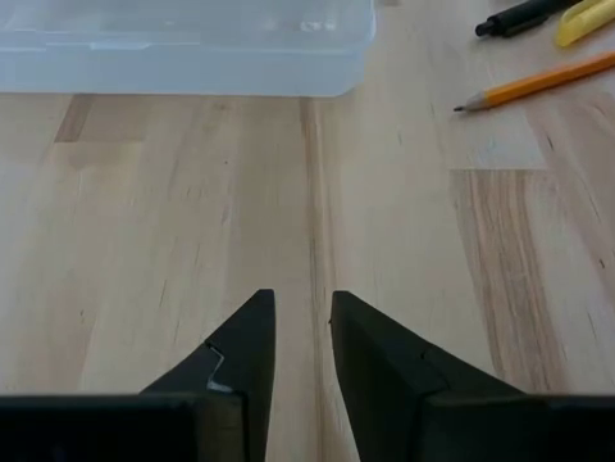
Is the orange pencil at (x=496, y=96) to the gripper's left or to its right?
Going by the photo, right.
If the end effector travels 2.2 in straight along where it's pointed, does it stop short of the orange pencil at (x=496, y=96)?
yes
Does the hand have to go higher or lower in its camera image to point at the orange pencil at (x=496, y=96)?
Shift up, then it points at the orange pencil at (x=496, y=96).
